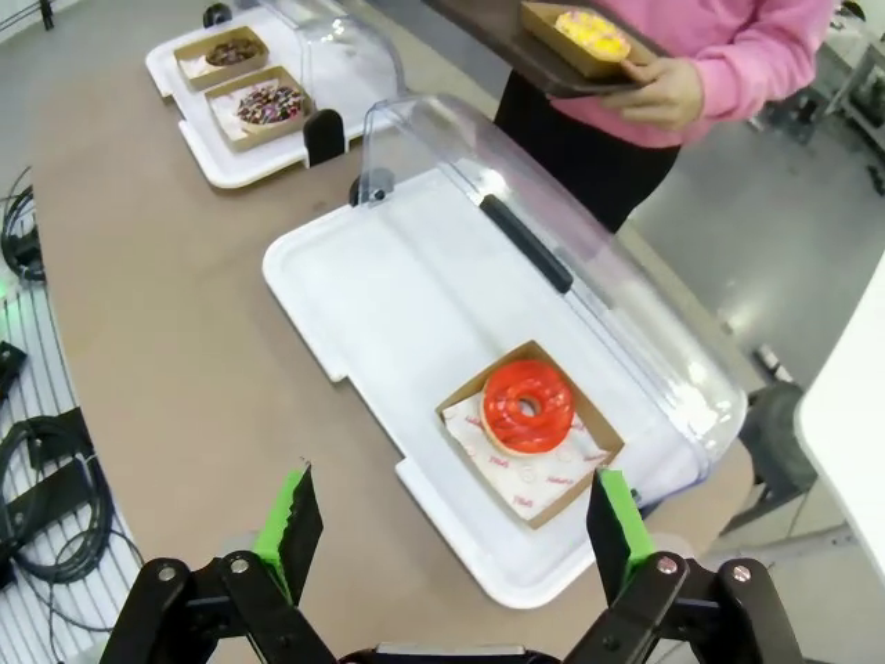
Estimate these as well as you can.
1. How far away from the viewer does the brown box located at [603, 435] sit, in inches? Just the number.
19
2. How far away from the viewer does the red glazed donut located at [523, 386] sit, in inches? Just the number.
18
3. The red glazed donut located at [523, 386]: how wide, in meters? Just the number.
0.09
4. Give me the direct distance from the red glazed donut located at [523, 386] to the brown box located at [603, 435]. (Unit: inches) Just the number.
4
